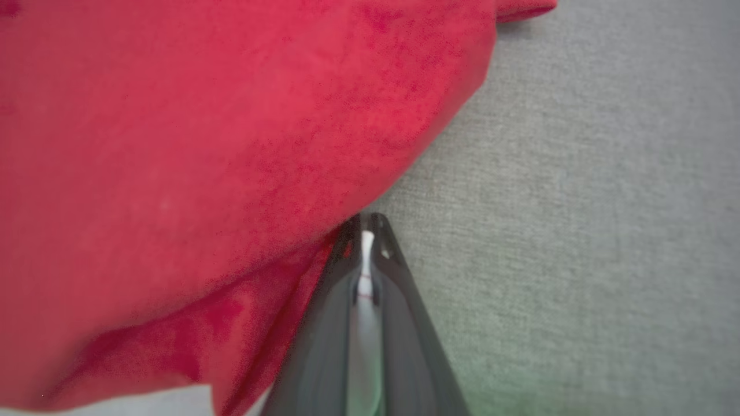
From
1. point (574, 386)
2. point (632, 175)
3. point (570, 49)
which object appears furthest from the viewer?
point (570, 49)

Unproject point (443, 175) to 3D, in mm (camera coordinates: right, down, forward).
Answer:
(26, -11, 100)

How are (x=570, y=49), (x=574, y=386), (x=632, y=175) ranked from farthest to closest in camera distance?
(x=570, y=49) → (x=632, y=175) → (x=574, y=386)

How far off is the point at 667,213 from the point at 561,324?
0.195 feet

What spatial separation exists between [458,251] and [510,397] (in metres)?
0.044

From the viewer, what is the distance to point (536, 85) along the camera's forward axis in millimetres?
114

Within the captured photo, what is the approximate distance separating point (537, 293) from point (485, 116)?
0.066m

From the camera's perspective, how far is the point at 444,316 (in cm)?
8.6

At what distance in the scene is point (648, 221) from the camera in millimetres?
96

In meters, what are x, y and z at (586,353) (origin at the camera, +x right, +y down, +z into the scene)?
(0.066, 0.045, 0.083)

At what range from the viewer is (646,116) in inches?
4.34

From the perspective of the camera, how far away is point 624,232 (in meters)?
0.095

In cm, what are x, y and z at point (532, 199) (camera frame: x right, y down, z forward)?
(5.7, -0.2, 9.8)

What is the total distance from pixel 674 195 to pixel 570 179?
41 mm

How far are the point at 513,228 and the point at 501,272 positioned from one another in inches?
0.61

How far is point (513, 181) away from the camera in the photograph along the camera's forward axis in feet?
0.328

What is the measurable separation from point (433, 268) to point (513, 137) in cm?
5.9

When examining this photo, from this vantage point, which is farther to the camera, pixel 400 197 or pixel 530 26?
pixel 530 26

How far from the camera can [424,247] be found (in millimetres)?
92

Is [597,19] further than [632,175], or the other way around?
[597,19]

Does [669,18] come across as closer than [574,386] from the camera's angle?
No

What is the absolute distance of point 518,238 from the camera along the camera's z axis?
94 millimetres

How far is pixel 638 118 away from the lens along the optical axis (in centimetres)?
11.0
